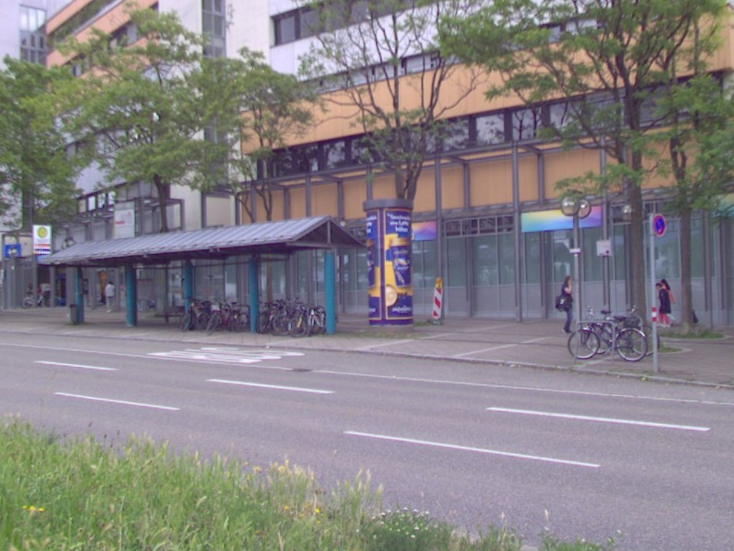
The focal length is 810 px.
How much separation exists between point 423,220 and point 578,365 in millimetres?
18655

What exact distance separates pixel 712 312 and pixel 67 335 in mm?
22204

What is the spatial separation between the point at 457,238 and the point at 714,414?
921 inches

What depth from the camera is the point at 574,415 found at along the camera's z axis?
10.7 metres

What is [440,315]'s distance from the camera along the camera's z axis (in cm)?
2934

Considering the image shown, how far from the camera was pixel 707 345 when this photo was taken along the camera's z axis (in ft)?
68.6

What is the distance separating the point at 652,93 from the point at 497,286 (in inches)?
554

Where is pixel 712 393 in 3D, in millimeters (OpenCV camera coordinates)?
(5628, 1867, 13051)

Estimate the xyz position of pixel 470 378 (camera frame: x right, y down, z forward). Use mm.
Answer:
(2037, 1976, 15899)

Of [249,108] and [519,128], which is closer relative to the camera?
[249,108]

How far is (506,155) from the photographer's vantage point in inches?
1283

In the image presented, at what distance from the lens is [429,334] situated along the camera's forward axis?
85.7 ft

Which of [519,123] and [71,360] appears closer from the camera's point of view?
[71,360]

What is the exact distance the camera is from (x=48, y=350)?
2406 cm

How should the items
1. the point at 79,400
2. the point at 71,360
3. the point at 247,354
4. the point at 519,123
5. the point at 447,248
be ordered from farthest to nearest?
the point at 519,123 → the point at 447,248 → the point at 247,354 → the point at 71,360 → the point at 79,400

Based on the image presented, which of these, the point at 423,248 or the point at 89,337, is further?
the point at 423,248

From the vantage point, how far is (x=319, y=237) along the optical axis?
2730 centimetres

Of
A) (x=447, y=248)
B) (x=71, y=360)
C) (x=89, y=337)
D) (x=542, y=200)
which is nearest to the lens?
(x=71, y=360)

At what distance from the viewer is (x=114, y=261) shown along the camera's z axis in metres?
34.6

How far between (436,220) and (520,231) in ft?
11.9

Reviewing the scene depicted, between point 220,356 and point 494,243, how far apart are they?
1742 centimetres

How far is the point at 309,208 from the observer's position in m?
35.5

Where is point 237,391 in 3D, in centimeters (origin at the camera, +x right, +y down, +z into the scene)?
(-215, 188, 1365)
